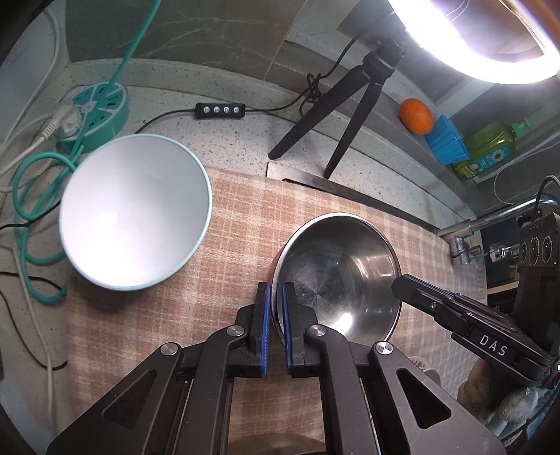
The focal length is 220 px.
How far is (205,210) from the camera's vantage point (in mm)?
130

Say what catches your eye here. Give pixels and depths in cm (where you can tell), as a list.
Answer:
- ring light (490, 46)
- steel bowl (343, 277): 16.3 cm
- tap (489, 220)
- checked cloth (228, 217): 19.5 cm
- green power hub (98, 109)
- black tripod (357, 115): 20.3 cm

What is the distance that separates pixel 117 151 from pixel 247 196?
0.129 meters

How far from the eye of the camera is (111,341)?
12.0cm

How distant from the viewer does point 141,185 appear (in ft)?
0.456

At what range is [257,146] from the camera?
0.892ft

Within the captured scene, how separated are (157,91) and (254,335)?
0.342 metres

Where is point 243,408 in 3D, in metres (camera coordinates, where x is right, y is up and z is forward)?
(-0.030, -0.159, 0.145)

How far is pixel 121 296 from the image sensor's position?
136 millimetres

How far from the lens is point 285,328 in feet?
0.272

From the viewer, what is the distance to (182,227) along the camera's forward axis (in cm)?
13.9

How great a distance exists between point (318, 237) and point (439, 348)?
1.198ft

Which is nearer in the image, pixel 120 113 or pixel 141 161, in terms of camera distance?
pixel 141 161

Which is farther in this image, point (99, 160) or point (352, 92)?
point (352, 92)

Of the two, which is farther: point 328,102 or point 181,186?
point 328,102

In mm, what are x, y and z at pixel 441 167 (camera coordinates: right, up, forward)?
(374, 147, 364)

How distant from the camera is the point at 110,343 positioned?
0.120m

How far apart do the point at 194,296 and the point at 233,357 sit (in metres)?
0.108
